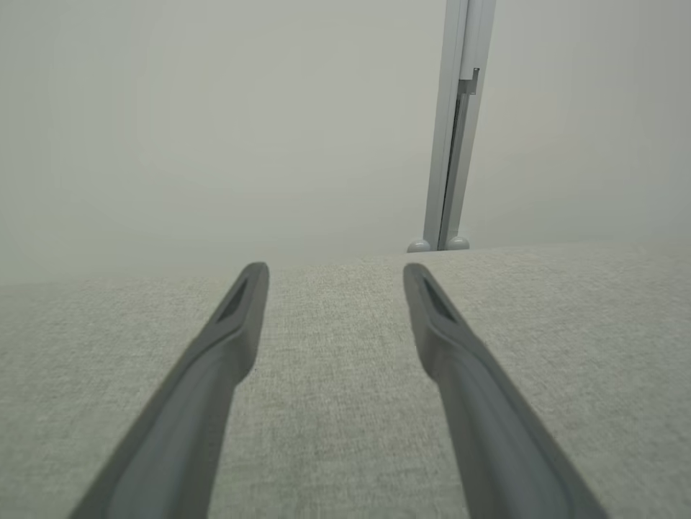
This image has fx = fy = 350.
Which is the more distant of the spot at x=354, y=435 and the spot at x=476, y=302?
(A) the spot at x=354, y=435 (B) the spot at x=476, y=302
B
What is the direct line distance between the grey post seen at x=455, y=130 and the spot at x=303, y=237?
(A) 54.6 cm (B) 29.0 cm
B
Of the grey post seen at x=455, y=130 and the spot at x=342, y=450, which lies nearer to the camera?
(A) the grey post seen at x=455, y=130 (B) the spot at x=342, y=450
B
